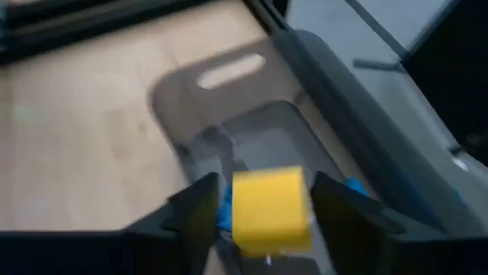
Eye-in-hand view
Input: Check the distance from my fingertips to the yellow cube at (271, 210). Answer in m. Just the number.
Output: 0.016
